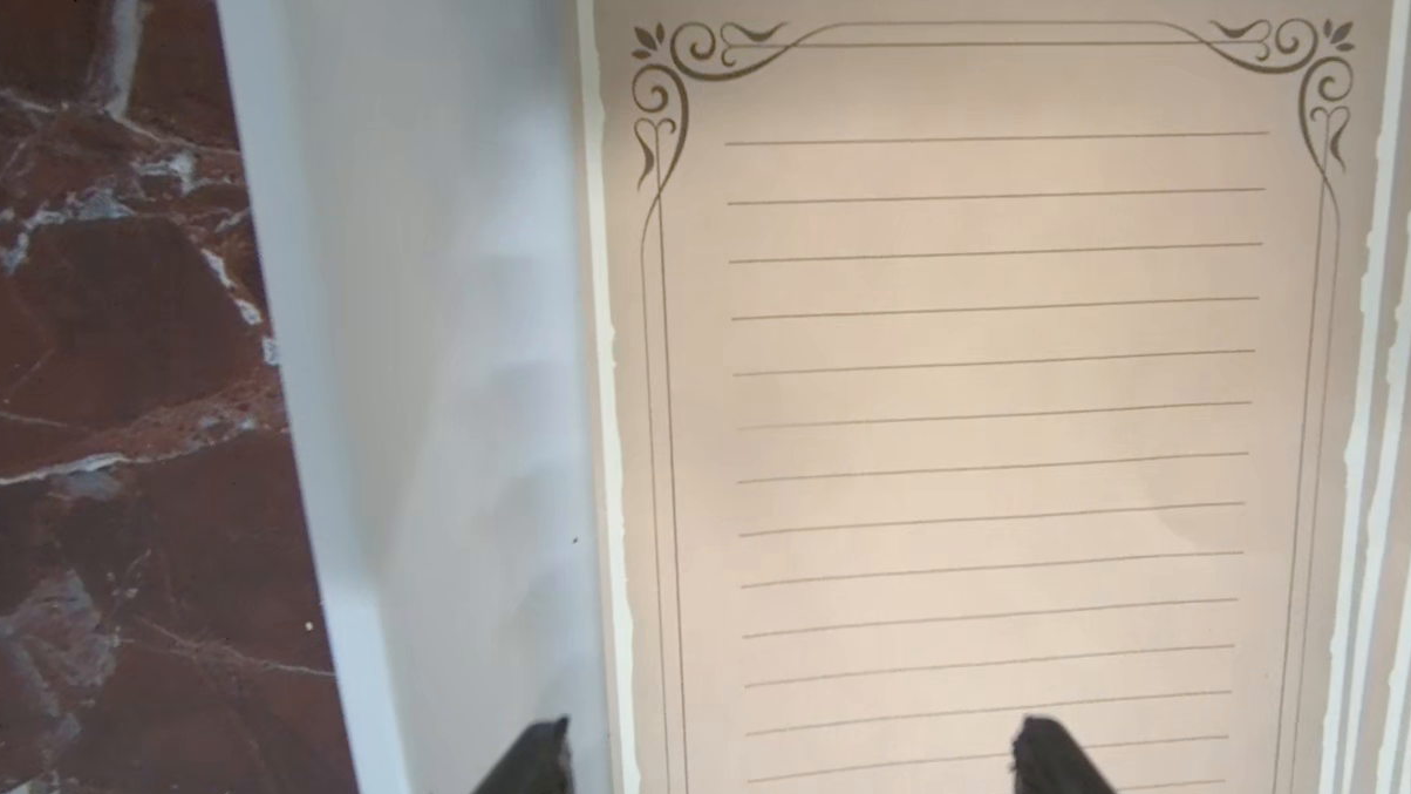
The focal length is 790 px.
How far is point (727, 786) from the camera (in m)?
0.20
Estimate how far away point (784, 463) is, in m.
0.18
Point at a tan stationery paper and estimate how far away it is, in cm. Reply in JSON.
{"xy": [989, 214], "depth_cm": 18.0}
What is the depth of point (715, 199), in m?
0.17
